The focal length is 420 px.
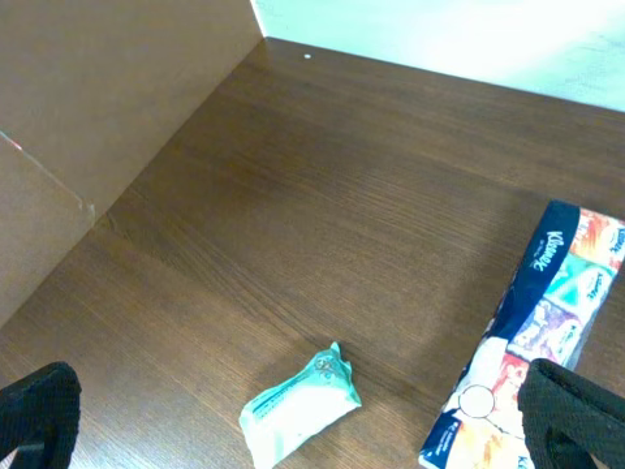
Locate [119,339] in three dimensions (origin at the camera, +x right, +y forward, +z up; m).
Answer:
(-0.230, 0.502, -0.125)

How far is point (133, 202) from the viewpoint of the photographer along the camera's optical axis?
0.61 m

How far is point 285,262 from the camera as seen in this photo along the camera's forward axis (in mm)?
499

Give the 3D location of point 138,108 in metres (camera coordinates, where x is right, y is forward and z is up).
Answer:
(-0.244, 0.595, 0.177)

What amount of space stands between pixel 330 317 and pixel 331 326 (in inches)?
0.40

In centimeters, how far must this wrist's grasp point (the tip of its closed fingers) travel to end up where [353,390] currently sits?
30.3

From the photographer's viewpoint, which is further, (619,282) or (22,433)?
(619,282)

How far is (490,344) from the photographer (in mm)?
345

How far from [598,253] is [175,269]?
0.46m

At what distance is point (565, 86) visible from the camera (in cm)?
51.0

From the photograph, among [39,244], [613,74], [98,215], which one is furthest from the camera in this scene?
[98,215]

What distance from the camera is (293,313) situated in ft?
1.52

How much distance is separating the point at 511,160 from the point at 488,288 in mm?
167

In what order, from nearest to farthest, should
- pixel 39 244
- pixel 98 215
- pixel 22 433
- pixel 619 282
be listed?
pixel 22 433
pixel 619 282
pixel 39 244
pixel 98 215

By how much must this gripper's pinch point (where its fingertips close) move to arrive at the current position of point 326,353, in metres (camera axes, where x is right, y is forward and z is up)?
(0.014, 0.317, -0.082)

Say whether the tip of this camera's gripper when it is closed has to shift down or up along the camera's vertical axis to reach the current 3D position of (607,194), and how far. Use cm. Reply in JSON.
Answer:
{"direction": "up", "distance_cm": 7.6}

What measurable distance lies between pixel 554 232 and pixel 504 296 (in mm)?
73

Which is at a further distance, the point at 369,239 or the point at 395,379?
the point at 369,239

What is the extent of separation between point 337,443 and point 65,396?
0.35 metres

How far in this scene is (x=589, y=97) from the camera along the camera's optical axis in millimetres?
504

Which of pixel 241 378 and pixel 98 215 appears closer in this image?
pixel 241 378

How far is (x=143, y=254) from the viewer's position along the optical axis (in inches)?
22.02

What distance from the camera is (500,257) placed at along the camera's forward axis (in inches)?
17.27

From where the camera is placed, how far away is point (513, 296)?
365 millimetres

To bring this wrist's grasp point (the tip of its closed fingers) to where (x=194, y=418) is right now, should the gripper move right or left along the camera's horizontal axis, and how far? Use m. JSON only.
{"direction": "left", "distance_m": 0.120}

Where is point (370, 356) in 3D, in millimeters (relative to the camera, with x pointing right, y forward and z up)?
(58, 420, -121)

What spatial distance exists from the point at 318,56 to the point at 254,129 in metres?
0.17
